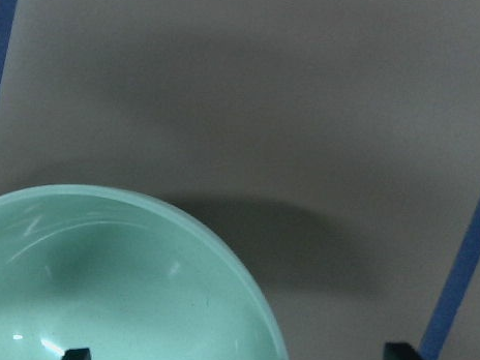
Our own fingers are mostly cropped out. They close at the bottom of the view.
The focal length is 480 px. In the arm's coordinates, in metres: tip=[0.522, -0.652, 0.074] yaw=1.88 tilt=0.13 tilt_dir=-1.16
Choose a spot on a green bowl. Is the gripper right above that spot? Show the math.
Green bowl: pixel (48, 270)
Going straight down, the gripper lands at: (243, 289)
Gap right in the image ≈ -0.090 m
Gap up in the image ≈ 0.011 m
Image right, in the arm's axes = (cos(yaw), sin(yaw)) = (cos(1.88), sin(1.88)) = (-0.304, 0.953)
Image up, in the arm's axes = (-sin(yaw), cos(yaw)) = (-0.953, -0.304)
Move = gap right × image right + gap up × image up = -0.090 × (-0.304, 0.953) + 0.011 × (-0.953, -0.304) = (0.017, -0.089) m
Target = tip + move = (0.522, -0.652) + (0.017, -0.089) = (0.539, -0.741) m
Distance to move = √(0.017² + (-0.089)²) = 0.091 m
Lined up (within 0.02 m)? 0.091 ≥ 0.02, so no
